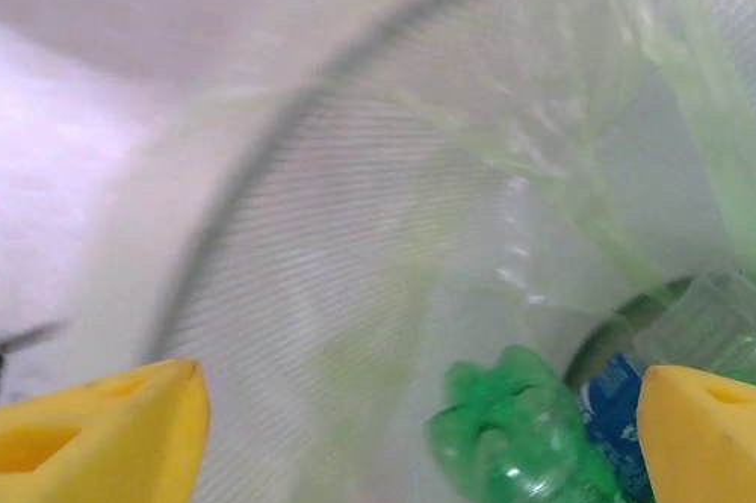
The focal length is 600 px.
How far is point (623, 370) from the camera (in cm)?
30.9
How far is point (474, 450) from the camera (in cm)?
23.6
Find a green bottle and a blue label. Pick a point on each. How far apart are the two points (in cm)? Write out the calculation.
Green bottle: pixel (508, 443), depth ≈ 23.1 cm
Blue label: pixel (607, 398), depth ≈ 30.3 cm
Gap across the image ≈ 6.2 cm
Depth gap = 30.3 − 23.1 = 7.2 cm
Straight-line distance = √(gap across the image² + depth gap²) = √(6.2² + 7.2²) = 9.5 cm
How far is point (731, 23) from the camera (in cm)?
14.8
